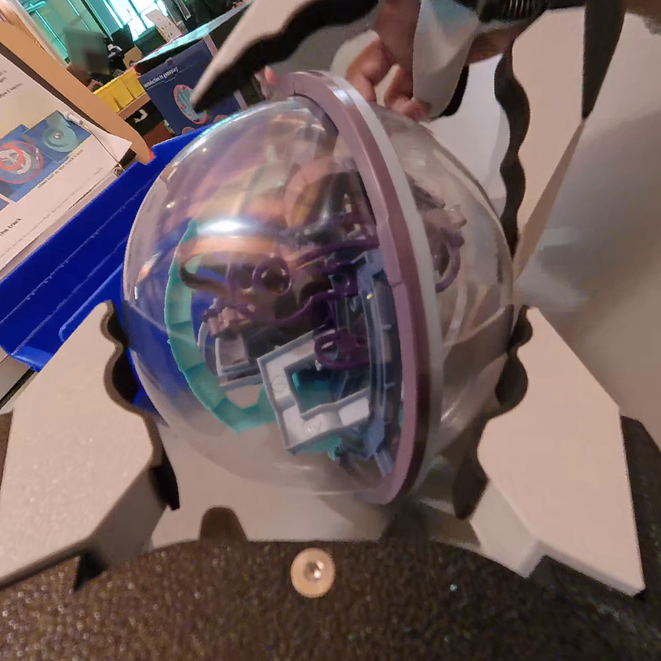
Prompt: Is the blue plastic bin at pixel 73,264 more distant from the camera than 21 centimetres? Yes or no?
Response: yes

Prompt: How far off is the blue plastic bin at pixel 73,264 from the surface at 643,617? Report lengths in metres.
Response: 0.473 metres

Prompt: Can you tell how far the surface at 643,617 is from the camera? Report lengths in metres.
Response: 0.052 metres

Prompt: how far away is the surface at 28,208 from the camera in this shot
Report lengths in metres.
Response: 0.369 metres

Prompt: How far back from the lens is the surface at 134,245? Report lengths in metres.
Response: 0.115 metres

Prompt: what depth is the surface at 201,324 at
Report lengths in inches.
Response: 4.1 inches

